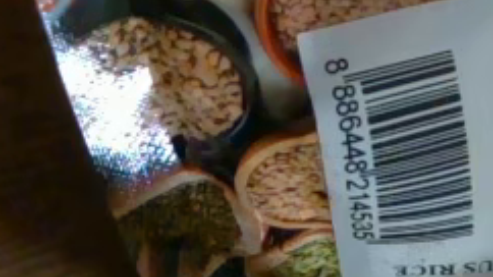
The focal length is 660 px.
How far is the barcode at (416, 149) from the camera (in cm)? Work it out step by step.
True span ≈ 1.3 cm
Edges: (371, 156), (468, 142)
Span in the image = sqrt((468 - 371)^2 + (156 - 142)^2) = 98 px
Distance from the camera = focal length * true span / span in the image = 660 * 1.3 / 98 = 8.8 cm
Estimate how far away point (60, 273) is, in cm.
8.0
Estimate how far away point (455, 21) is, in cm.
8.0
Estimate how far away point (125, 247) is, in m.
0.083
